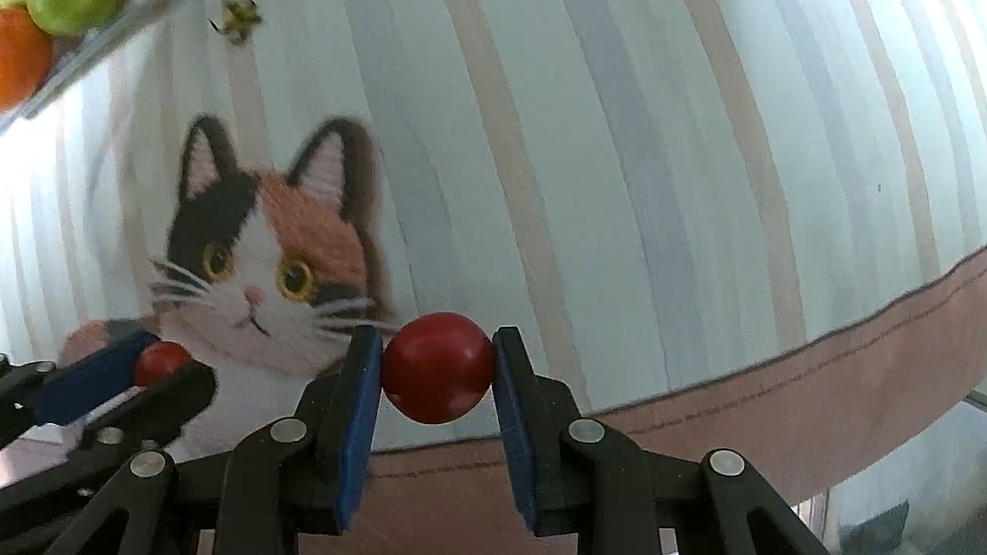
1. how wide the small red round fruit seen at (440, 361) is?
28 mm
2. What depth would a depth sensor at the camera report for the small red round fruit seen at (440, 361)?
107 mm
